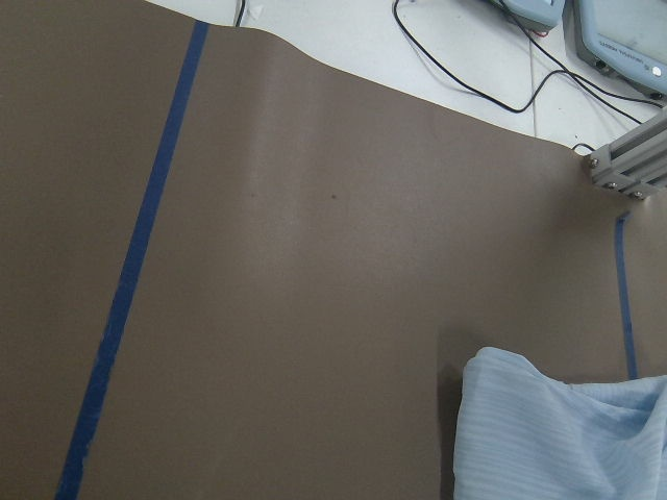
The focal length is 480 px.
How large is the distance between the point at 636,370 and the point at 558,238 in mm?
128

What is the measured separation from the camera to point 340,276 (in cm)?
33.8

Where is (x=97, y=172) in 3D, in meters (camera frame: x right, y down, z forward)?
(-0.148, -0.050, 0.303)

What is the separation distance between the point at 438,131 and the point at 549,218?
0.12 m

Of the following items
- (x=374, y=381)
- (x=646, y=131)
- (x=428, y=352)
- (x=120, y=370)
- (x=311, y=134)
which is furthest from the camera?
(x=646, y=131)

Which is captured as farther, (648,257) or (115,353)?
(648,257)

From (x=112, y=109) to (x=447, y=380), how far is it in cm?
29.3

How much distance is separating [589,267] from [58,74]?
0.44 meters

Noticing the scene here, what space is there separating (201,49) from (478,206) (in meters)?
0.25

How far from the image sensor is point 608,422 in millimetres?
373

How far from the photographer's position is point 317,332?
32.0 cm

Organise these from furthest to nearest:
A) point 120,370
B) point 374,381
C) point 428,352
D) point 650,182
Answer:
point 650,182, point 428,352, point 374,381, point 120,370

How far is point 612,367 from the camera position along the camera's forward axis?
0.40 m

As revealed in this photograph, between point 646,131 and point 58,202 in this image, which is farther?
point 646,131

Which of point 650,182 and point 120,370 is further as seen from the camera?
point 650,182

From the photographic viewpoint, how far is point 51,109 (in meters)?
0.30

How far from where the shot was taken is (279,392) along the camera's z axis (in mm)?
298

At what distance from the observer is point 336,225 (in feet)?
1.15

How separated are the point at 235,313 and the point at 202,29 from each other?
217mm

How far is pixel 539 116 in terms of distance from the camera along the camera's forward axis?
2.063ft

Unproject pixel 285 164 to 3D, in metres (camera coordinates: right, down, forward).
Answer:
(-0.036, -0.064, 0.352)

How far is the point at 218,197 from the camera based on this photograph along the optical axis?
325 mm

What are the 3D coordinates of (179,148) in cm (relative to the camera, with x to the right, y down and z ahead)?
(-10.4, -7.0, 32.7)
